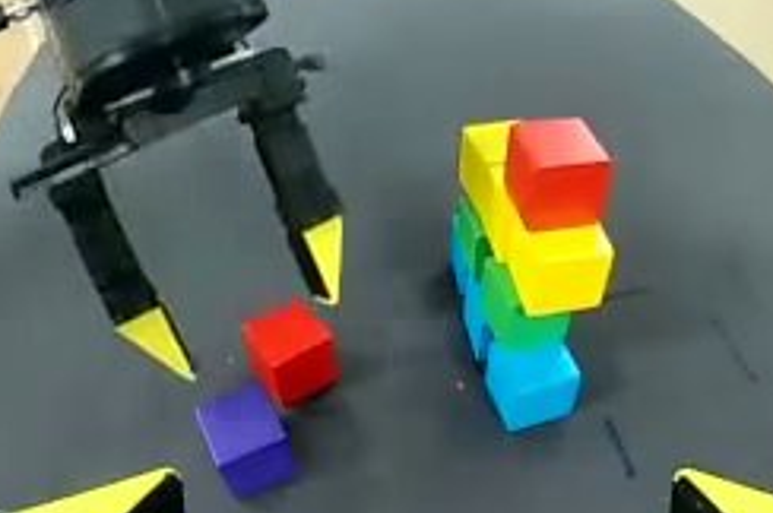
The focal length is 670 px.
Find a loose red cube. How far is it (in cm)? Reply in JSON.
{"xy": [293, 349], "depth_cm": 27.3}
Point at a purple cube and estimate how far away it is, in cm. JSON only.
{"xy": [242, 438], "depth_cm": 24.0}
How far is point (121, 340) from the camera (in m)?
0.308
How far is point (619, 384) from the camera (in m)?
0.302
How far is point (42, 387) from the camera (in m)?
0.281
